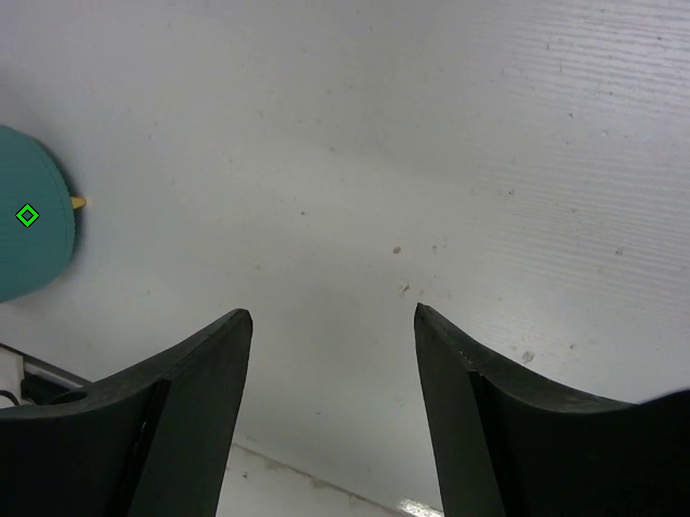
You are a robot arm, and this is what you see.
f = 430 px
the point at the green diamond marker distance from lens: 30.6 cm.
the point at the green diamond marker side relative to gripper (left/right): Left.
